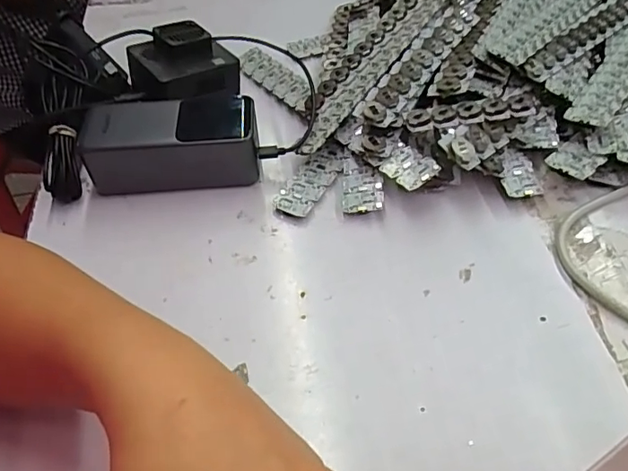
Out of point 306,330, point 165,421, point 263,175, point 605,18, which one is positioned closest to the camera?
point 165,421

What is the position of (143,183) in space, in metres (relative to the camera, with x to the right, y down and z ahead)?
(-0.131, -0.040, 0.402)

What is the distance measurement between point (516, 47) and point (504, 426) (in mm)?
281

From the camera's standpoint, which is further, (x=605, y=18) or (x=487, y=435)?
(x=605, y=18)

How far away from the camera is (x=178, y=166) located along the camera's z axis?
1.272ft

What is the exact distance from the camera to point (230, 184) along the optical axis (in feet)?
1.345

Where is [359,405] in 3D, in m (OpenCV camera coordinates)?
(0.025, 0.095, 0.302)

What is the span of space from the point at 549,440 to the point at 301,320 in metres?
0.149

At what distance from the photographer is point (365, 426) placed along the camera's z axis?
0.968 ft

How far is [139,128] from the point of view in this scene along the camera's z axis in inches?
14.99

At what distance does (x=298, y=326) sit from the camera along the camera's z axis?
1.100ft

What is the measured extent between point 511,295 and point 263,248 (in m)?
0.165

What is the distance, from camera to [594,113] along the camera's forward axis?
15.38 inches

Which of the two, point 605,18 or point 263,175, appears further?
point 605,18

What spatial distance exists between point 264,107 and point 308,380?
263mm

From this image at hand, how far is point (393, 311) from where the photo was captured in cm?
33.9

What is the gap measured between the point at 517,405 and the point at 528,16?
1.074 feet

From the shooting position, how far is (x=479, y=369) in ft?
1.032

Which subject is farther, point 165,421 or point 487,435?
point 487,435

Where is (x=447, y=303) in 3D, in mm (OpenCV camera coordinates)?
(84, 43, 343)

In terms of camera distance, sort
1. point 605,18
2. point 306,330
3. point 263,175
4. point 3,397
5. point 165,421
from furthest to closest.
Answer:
point 605,18
point 263,175
point 306,330
point 3,397
point 165,421

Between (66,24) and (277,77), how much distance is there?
0.197 metres

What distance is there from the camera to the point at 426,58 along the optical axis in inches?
16.60
